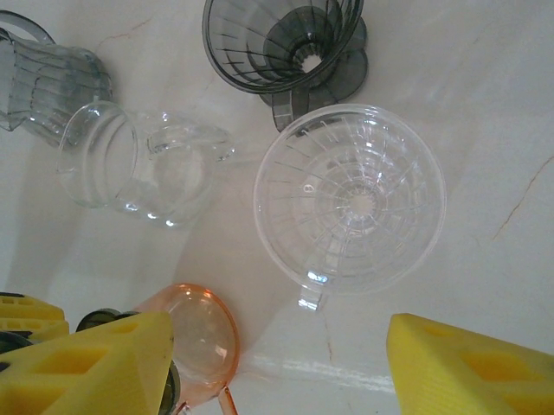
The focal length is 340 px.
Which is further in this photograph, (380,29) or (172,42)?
(172,42)

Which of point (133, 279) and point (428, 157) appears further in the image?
point (133, 279)

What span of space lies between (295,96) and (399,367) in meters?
0.17

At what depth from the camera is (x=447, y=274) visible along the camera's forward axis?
0.785 feet

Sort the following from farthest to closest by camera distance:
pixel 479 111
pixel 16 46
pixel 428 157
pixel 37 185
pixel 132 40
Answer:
pixel 37 185, pixel 132 40, pixel 16 46, pixel 479 111, pixel 428 157

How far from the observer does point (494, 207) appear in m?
0.23

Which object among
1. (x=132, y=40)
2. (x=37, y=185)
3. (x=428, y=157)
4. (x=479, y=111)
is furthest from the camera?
(x=37, y=185)

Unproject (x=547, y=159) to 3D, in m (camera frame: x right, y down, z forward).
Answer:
(0.177, -0.031, 0.219)

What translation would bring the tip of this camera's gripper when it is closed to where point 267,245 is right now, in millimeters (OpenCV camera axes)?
(-6, -11, 108)

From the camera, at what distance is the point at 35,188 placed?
1.345 ft

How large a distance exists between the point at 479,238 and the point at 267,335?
0.593 feet

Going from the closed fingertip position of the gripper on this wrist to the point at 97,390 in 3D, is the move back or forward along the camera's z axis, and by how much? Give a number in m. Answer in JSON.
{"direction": "back", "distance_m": 0.036}

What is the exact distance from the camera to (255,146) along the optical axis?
11.79 inches

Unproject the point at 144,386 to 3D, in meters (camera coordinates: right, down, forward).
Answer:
(-0.030, 0.041, 0.076)

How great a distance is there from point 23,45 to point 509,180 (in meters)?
0.41

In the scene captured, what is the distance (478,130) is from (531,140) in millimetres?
32

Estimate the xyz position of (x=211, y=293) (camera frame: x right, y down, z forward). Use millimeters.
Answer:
(-58, 78, 309)

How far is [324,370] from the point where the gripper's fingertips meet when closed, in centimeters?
20.4

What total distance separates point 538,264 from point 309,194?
6.14 inches

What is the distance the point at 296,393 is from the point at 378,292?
0.11 metres

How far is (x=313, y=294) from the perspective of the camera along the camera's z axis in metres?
0.27

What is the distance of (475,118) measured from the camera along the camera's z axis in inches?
9.28

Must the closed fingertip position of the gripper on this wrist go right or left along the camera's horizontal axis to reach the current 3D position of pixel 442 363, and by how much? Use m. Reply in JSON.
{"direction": "right", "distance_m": 0.031}

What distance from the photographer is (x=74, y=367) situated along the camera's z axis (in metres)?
0.07

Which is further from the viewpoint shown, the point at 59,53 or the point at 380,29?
the point at 59,53

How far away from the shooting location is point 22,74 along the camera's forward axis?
0.29m

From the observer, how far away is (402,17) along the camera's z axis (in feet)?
0.84
